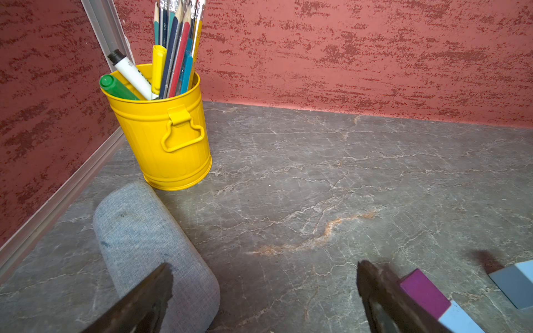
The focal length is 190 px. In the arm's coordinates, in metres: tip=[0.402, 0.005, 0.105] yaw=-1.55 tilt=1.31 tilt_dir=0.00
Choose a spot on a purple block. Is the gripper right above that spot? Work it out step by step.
Purple block: at (415, 283)
Where the gripper would land: (255, 318)
Offset right in the image ≈ 0.135 m
Offset up in the image ≈ 0.018 m
Image right, in the arm's axes = (cos(yaw), sin(yaw)) = (cos(-1.55), sin(-1.55)) = (0.021, -1.000)
Image up, in the arm's axes = (-sin(yaw), cos(yaw)) = (1.000, 0.021)
Move = offset right × image right + offset up × image up = 0.135 × (0.021, -1.000) + 0.018 × (1.000, 0.021) = (0.021, -0.135) m
Target = tip + move = (0.402, 0.005) + (0.021, -0.135) = (0.423, -0.130) m
Length of the move = √(0.021² + (-0.135)²) = 0.137 m
Lined up (within 0.02 m)? 0.137 ≥ 0.02, so no
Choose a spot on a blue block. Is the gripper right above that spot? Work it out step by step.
Blue block: at (456, 319)
Where the gripper would land: (255, 318)
Offset right in the image ≈ 0.168 m
Offset up in the image ≈ -0.002 m
Image right, in the arm's axes = (cos(yaw), sin(yaw)) = (cos(-1.55), sin(-1.55)) = (0.021, -1.000)
Image up, in the arm's axes = (-sin(yaw), cos(yaw)) = (1.000, 0.021)
Move = offset right × image right + offset up × image up = 0.168 × (0.021, -1.000) + (-0.002) × (1.000, 0.021) = (0.002, -0.168) m
Target = tip + move = (0.402, 0.005) + (0.002, -0.168) = (0.404, -0.163) m
Length of the move = √(0.002² + (-0.168)²) = 0.168 m
Lined up (within 0.02 m)? 0.168 ≥ 0.02, so no
